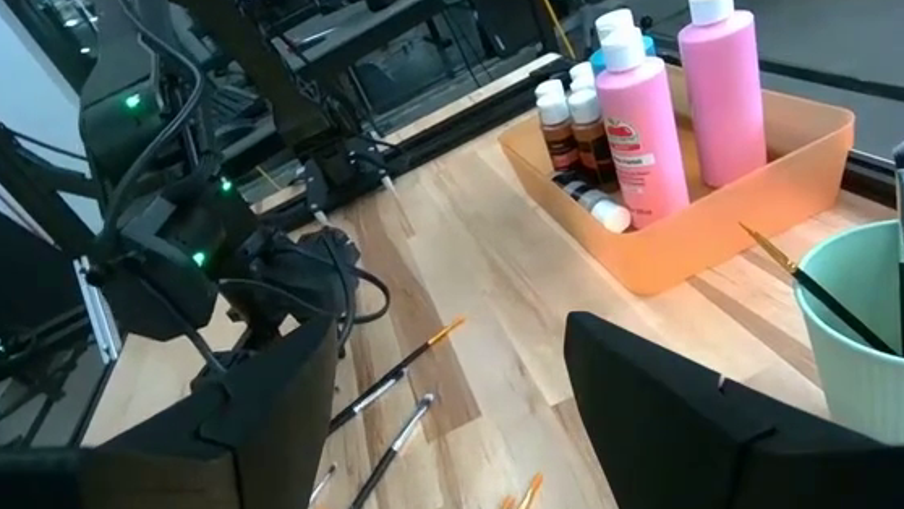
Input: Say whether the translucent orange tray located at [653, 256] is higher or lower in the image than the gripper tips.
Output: Higher.
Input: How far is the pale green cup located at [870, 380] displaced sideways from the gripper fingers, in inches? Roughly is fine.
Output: Right 6 in.
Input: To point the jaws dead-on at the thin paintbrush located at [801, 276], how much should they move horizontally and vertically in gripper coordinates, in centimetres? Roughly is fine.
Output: Right 15 cm, then down 4 cm.
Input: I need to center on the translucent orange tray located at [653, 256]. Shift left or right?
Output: Right.
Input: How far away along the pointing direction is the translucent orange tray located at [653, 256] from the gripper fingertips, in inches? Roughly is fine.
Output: About 10 in.
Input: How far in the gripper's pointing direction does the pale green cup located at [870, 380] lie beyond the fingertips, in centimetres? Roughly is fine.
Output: About 7 cm.
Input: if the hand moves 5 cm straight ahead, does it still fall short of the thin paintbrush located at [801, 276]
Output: Yes.
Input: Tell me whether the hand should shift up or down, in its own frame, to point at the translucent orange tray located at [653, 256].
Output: Down.
